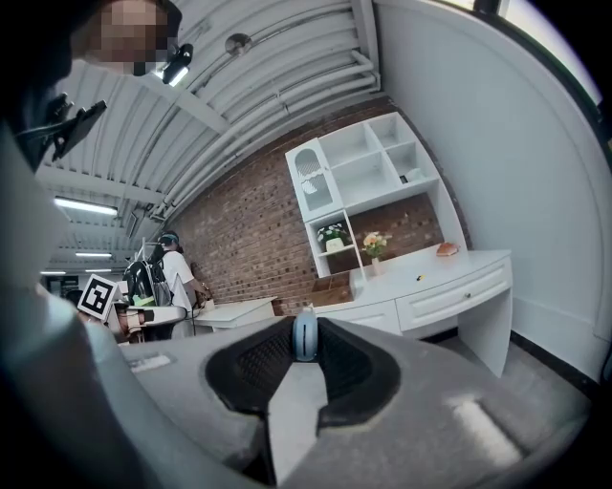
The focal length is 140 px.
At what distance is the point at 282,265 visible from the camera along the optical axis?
142.3 centimetres

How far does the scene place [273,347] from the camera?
7.7cm

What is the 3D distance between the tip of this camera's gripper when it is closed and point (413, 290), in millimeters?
582

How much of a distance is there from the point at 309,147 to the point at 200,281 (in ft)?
7.565

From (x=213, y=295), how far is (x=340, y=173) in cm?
215.9

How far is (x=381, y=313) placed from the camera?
1.665 ft

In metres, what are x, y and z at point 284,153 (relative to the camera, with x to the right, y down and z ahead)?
(-0.263, -1.068, 1.508)

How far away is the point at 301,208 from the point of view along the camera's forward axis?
103.1 cm

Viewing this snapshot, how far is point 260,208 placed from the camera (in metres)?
1.559

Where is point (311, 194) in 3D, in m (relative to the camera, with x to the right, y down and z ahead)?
(0.031, -0.365, 1.016)

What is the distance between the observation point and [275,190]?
1507 millimetres

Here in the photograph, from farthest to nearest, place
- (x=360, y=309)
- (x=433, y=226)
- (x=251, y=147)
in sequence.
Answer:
(x=251, y=147) > (x=433, y=226) > (x=360, y=309)

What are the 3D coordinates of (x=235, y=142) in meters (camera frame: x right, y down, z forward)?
(-0.850, -1.215, 1.404)

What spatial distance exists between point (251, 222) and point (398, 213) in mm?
1492

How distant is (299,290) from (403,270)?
0.910 metres

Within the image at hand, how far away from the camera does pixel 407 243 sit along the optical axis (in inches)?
41.21

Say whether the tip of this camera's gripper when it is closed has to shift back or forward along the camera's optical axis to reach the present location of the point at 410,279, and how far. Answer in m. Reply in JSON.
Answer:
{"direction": "forward", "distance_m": 0.516}

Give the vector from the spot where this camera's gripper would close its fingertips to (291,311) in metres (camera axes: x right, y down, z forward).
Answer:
(-0.152, 0.627, 1.255)

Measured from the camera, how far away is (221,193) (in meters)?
1.824

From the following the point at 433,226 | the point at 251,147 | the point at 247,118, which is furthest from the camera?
the point at 251,147

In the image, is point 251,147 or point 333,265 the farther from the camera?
point 251,147

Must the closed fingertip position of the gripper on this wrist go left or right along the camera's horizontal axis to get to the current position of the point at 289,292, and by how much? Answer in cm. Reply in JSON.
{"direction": "left", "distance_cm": 16.9}

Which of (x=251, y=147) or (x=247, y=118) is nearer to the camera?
(x=247, y=118)

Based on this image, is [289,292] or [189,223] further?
[189,223]

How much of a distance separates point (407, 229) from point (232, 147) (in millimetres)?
2074

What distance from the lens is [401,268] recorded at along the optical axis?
0.911 m

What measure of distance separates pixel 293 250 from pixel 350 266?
0.562 meters
